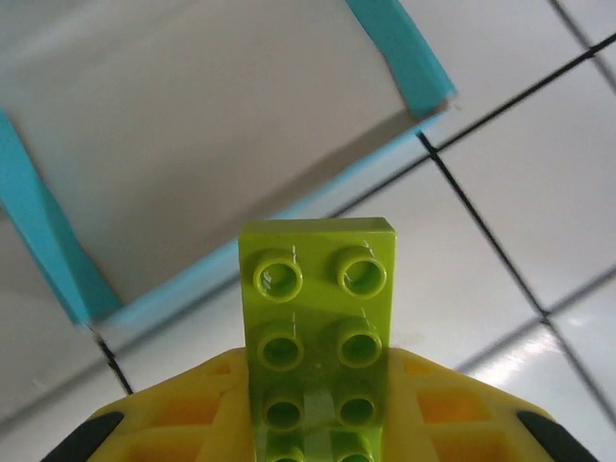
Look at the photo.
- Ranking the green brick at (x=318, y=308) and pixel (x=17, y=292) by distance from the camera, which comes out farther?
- Pixel (x=17, y=292).
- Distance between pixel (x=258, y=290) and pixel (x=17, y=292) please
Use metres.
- 0.193 m.
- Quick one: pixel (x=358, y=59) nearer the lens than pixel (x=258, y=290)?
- No.
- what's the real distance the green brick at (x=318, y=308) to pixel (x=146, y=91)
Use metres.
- 0.183 m.
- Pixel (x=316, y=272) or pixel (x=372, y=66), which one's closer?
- Pixel (x=316, y=272).
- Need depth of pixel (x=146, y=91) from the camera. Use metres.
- 0.206 m.
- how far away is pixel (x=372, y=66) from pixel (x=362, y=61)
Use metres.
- 0.006 m.
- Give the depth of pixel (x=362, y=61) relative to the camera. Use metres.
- 0.202 m.
